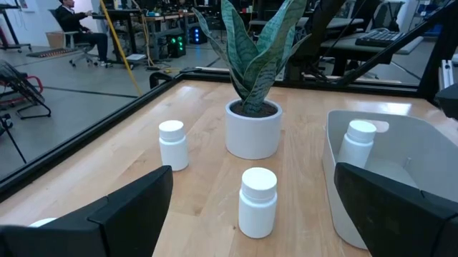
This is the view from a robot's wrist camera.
### How far is the bottle @ x=258, y=190 from the fingertips, broken down into sideways, up-down and forward-back?
0.017 meters to the right, 0.076 meters down, 0.096 meters forward

